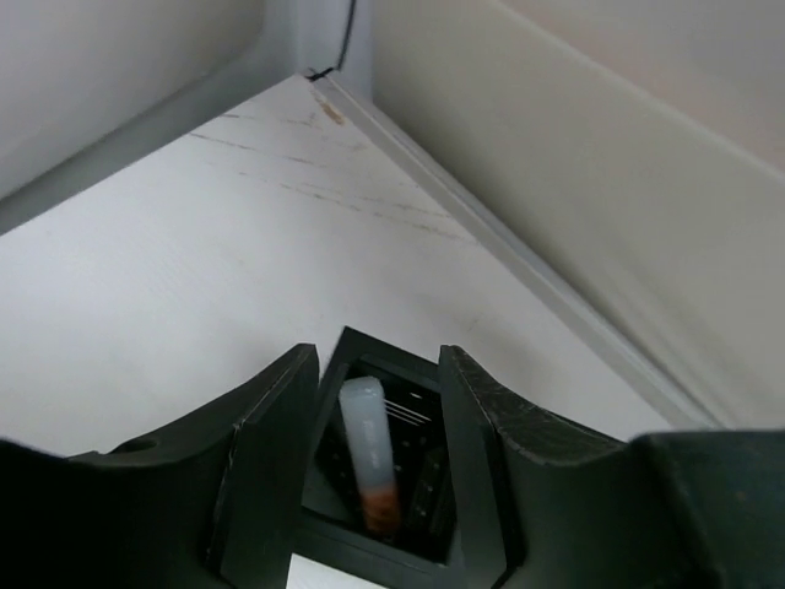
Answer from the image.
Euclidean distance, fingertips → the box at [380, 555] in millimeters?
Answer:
119
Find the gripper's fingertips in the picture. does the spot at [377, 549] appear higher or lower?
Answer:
lower
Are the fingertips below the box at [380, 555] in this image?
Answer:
no
